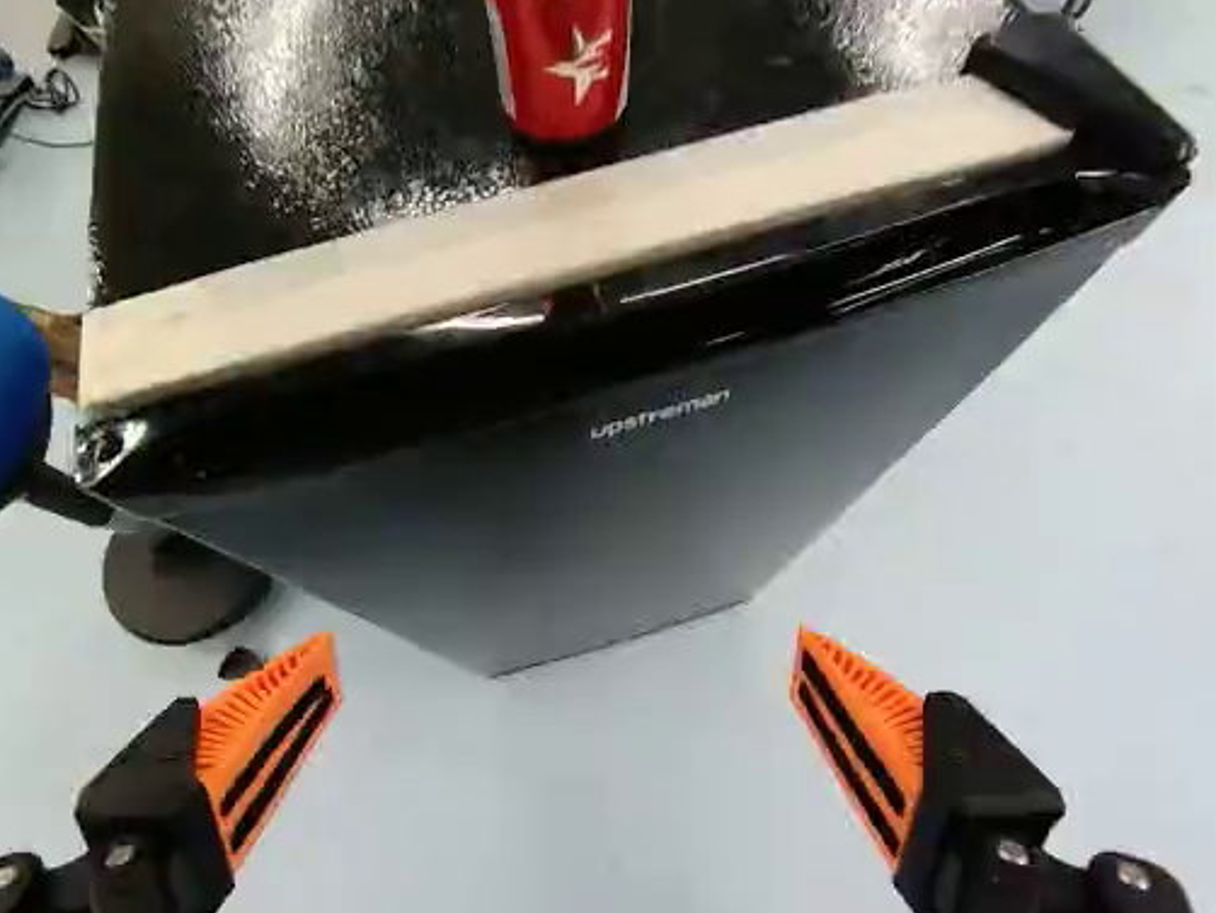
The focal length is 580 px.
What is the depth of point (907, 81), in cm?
26.2
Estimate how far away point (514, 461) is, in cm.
28.9
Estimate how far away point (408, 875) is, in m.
0.873
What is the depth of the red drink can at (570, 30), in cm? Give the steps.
Physical span ≈ 5.3 cm
Opposite edges: (492, 30), (628, 30)
Span in pixels = 628 - 492 = 136 px
Distance = focal length * physical span / span in pixels = 580 * 5.3 / 136 = 22.6 cm
